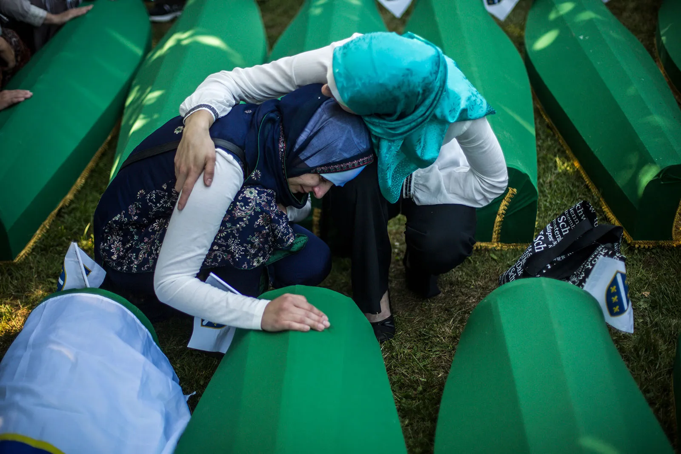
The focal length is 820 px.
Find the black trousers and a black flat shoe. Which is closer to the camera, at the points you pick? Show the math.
Black trousers: at (373, 239), depth: about 203.3 cm
Black flat shoe: at (420, 280), depth: about 228.4 cm
Comparison: 203.3 < 228.4
Closer: black trousers
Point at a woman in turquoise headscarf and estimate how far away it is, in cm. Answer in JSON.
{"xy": [404, 141], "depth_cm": 186.4}
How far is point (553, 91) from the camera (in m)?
2.824
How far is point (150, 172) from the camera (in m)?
1.859
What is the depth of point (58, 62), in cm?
277.4
